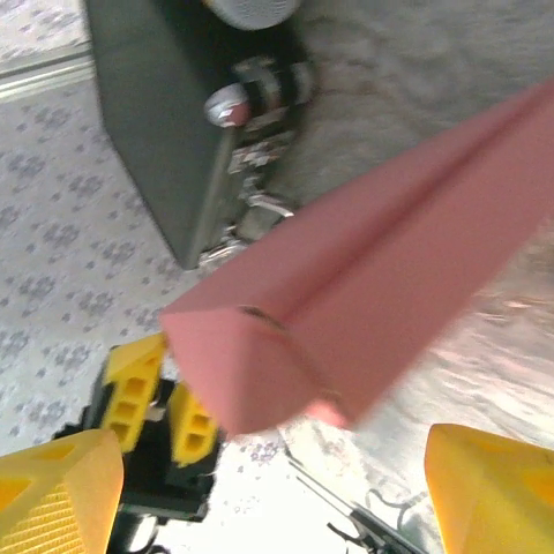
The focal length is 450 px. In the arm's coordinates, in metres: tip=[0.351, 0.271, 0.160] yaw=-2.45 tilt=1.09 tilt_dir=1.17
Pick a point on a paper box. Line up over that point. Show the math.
Paper box: pixel (395, 266)
Spot straight below the gripper: (331, 413)
Error right in the image ≈ -0.015 m, ignoring height (the point only appears right of the landing spot because of the viewpoint)
Error up in the image ≈ 0.020 m
Image right, in the arm's axes = (cos(yaw), sin(yaw)) = (cos(-2.45), sin(-2.45)) = (-0.770, -0.638)
Image up, in the arm's axes = (-sin(yaw), cos(yaw)) = (0.638, -0.770)
Move = error right · image right + error up · image up = -0.015 · (-0.770, -0.638) + 0.020 · (0.638, -0.770) = (0.024, -0.006) m
New position = tip + move = (0.351, 0.271) + (0.024, -0.006) = (0.375, 0.265) m
Length of the move = √(0.024² + (-0.006)²) = 0.025 m
Lined up before the move (within 0.02 m)? 0.025 ≥ 0.02, so no
